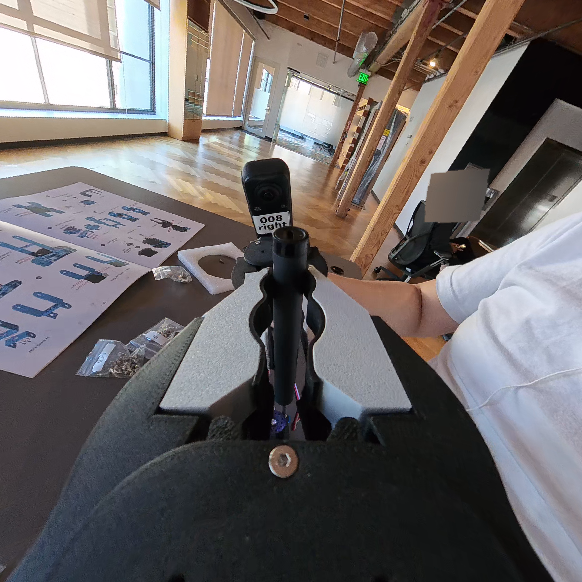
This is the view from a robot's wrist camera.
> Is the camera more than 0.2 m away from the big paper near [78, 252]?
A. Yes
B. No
A.
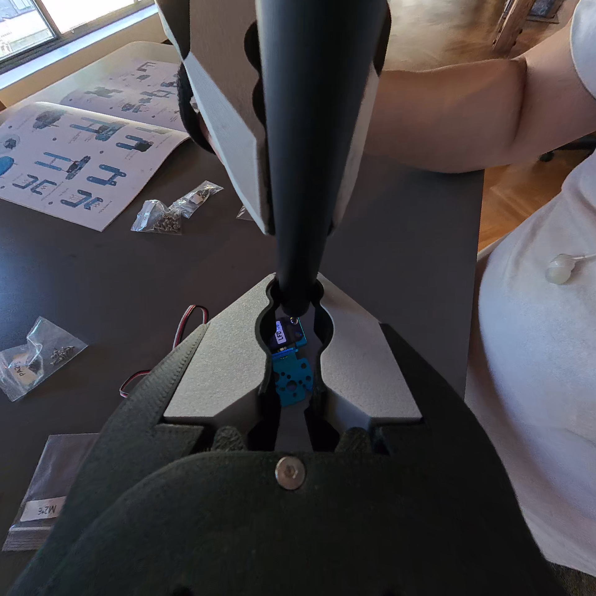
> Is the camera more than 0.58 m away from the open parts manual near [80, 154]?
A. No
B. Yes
A.
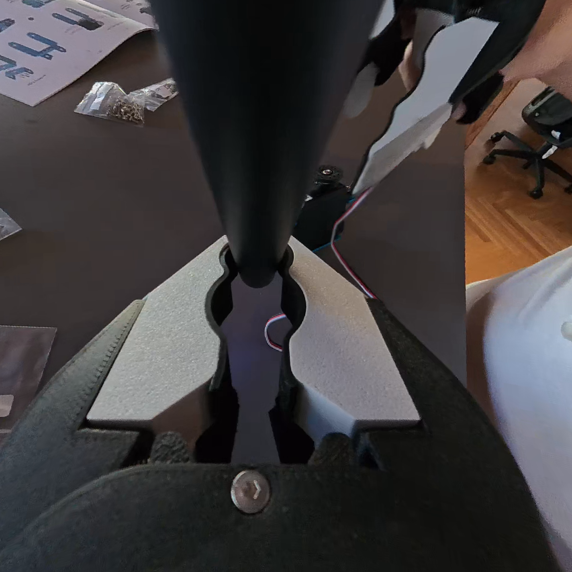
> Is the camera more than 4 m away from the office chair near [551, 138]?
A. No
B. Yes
A.
